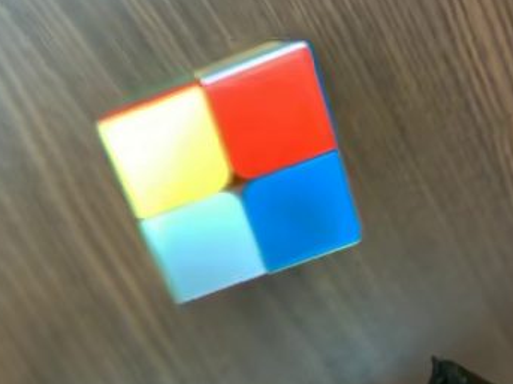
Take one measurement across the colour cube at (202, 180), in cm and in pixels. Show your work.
Physical span ≈ 5.0 cm
Edge pixels: (131, 206), (334, 135)
Span in the image = √((334 − 131)² + (206 − 135)²) = 215 px
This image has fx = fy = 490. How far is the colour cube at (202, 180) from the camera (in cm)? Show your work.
Distance from the camera = focal length × physical span / span in the image = 490 × 5.0 / 215 = 11.4 cm
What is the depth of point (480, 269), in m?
0.18
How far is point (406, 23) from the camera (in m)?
0.15
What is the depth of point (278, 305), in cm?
18.1
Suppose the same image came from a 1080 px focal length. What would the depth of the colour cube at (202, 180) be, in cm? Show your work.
Distance from the camera = focal length × physical span / span in the image = 1080 × 5.0 / 215 = 25.1 cm
